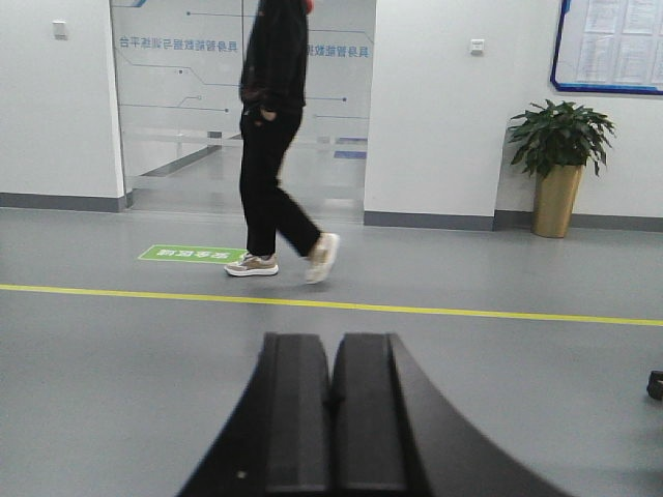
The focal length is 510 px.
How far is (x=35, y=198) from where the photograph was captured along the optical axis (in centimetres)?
381.2

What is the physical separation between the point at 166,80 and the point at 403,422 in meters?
3.854

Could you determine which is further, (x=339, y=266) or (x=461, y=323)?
(x=339, y=266)

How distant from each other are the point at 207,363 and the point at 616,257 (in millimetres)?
2573

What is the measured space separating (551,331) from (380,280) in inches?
33.97

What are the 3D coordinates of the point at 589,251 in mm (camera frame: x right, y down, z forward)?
(1634, 116, 3252)

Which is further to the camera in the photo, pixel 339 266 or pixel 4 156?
pixel 4 156

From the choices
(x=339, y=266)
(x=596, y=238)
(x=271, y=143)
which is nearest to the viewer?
(x=271, y=143)

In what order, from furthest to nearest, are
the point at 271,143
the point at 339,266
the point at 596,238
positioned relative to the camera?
the point at 596,238
the point at 339,266
the point at 271,143

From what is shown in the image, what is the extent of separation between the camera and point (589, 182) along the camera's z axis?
3769 mm

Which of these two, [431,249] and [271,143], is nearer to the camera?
[271,143]

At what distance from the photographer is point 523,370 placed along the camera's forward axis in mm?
1885

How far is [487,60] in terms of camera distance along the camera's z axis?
3.407 meters

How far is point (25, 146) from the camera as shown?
371.3cm

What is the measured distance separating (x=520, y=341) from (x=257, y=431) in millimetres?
2201

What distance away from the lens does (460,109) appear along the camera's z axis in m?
3.494

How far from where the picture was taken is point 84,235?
3269 mm

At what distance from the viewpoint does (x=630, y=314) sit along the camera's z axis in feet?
7.754

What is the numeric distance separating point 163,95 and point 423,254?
6.982ft

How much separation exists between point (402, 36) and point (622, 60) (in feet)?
5.120

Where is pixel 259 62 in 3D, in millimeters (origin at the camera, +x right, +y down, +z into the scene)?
(-301, -714, 2140)

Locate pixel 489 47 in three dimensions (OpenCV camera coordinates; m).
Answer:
(1.040, -1.227, 3.384)

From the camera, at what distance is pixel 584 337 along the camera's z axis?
2159mm
